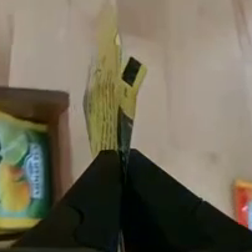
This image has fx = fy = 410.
### Can you tell if the spot at (221,140) is more than 20 centimeters away from the camera? Answer yes or no.
Yes.

### If you measured from the camera, would the spot at (54,170) or the spot at (131,246) be closer? Reply in plain English.
Of the spot at (54,170) and the spot at (131,246), the shallower in depth is the spot at (131,246).

### Work out how far the spot at (109,222) is from the camera's viewpoint. In centimeters, please. Reply in plain English.
The scene depth at the spot at (109,222) is 6.7 centimeters.

### How far away from the viewer does the spot at (237,43) sit (centimeters)? Reply in plain English.
Looking through the camera, the spot at (237,43) is about 43.2 centimeters away.

### Please report the distance between the lens and the spot at (171,31). In centimeters, please. Reply in plain English.
The image puts the spot at (171,31) at a depth of 39.2 centimeters.

### Are the camera and the spot at (154,97) more than 20 centimeters apart? Answer yes or no.
Yes.

